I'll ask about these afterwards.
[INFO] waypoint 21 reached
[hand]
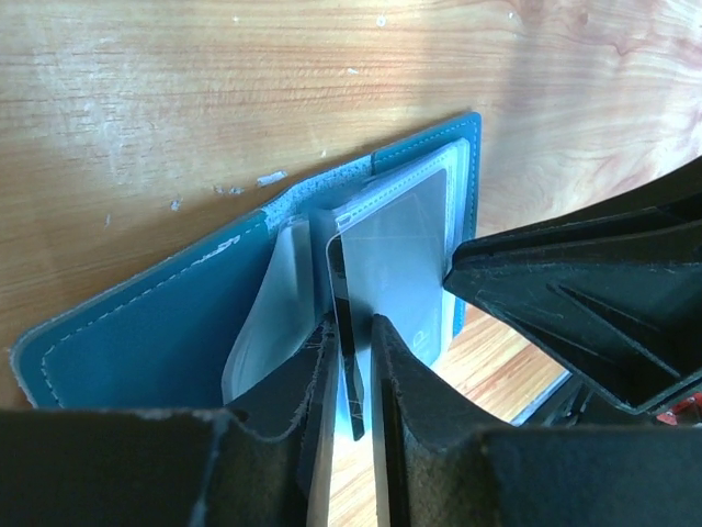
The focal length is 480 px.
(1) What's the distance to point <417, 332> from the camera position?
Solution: 17.8 centimeters
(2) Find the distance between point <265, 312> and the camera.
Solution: 13.0 centimeters
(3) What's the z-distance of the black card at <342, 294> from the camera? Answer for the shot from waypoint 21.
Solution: 13.9 centimeters
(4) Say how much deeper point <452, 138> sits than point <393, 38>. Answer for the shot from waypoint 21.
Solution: 3.3 centimeters
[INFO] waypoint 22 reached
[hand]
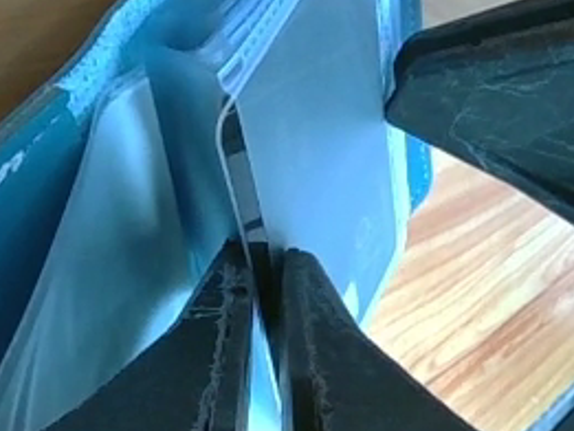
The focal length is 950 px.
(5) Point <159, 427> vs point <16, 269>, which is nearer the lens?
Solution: point <159, 427>
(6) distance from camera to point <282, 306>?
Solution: 12.4 centimeters
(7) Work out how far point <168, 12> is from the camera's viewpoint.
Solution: 12.9 centimeters
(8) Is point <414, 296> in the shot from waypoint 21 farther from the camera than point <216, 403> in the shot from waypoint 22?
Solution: yep
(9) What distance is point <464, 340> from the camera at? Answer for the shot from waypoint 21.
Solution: 24.0 centimeters
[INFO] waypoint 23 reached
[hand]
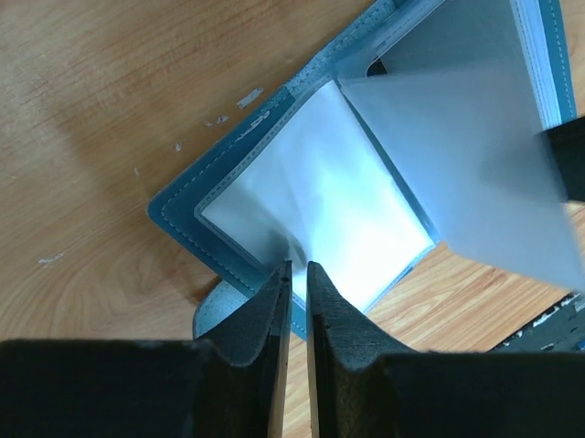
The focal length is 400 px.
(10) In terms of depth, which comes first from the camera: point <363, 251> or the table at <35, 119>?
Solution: the table at <35, 119>
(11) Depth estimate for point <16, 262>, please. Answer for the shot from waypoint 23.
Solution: 11.9 centimeters
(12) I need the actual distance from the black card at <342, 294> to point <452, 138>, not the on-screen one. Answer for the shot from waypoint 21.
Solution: 7.3 centimeters
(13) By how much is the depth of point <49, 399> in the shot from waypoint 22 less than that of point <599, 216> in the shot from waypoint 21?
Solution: 2.8 centimeters
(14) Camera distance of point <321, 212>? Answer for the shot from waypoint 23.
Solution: 14.4 centimeters
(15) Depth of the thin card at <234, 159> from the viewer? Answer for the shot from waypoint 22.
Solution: 13.4 centimeters
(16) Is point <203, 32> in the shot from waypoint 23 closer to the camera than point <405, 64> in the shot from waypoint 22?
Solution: yep
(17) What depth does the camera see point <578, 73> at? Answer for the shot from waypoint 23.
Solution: 16.9 centimeters
